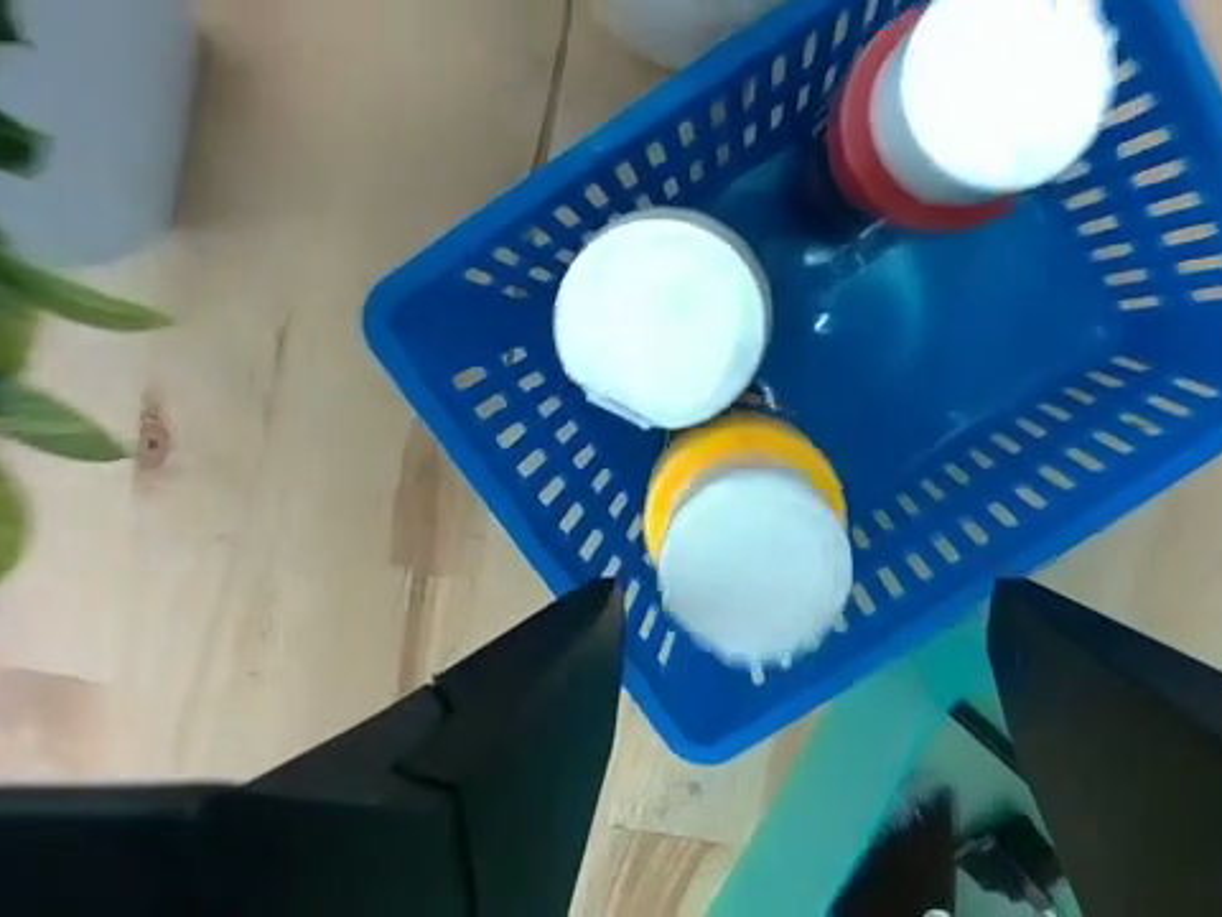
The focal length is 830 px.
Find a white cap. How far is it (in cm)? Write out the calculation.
Position in the image: (665, 289)
Edge pixels: (616, 410), (712, 219)
Size in pixels = sqrt((712 - 616)^2 + (410 - 219)^2) = 214 px
True size ≈ 2.7 cm
Depth = focal length * true size / size in pixels = 830 * 2.7 / 214 = 10.5 cm
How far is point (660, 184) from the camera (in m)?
0.173
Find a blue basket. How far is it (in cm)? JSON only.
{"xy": [1017, 370], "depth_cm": 20.9}
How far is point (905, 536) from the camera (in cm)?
19.1
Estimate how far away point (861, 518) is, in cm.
20.9
